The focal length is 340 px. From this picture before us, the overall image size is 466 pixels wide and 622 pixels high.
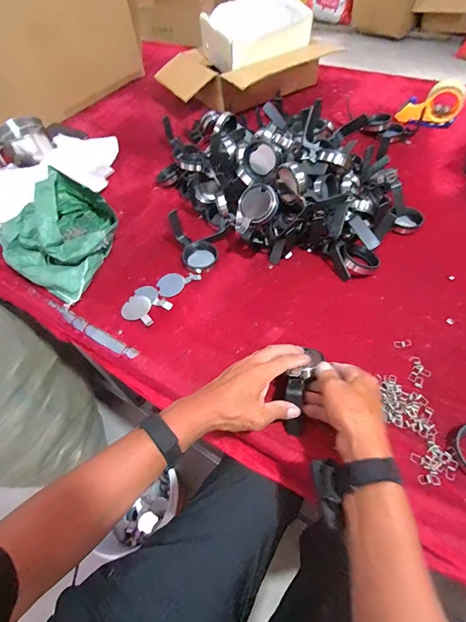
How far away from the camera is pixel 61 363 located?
3.386 ft

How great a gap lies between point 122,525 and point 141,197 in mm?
945

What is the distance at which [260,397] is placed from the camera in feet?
1.47

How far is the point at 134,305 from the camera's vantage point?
25.55 inches

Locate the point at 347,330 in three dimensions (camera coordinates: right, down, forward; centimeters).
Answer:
(19.9, 3.3, 58.9)

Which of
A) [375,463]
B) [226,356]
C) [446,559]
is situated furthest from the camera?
[226,356]

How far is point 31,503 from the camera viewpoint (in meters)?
0.36

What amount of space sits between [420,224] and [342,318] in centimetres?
29.5

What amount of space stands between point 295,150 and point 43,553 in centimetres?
74.3

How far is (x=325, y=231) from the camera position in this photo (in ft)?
2.18

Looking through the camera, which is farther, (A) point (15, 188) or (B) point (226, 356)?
(A) point (15, 188)

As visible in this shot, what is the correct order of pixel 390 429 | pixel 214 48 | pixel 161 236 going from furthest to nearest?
pixel 214 48 → pixel 161 236 → pixel 390 429

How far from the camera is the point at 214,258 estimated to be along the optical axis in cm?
70.1

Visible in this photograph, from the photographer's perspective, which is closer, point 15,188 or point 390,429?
point 390,429

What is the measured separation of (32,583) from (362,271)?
2.106ft

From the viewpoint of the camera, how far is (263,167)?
0.70m

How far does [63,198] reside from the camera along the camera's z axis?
0.79 m

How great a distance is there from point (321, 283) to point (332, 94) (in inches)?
33.76

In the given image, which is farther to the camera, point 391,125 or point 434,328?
point 391,125

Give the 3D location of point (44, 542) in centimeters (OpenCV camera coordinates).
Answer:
(-19.3, 23.8, 34.9)

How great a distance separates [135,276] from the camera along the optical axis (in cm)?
70.8

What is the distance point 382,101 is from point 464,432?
3.639 ft

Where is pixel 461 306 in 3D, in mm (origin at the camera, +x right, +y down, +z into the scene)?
(409, -8, 606)
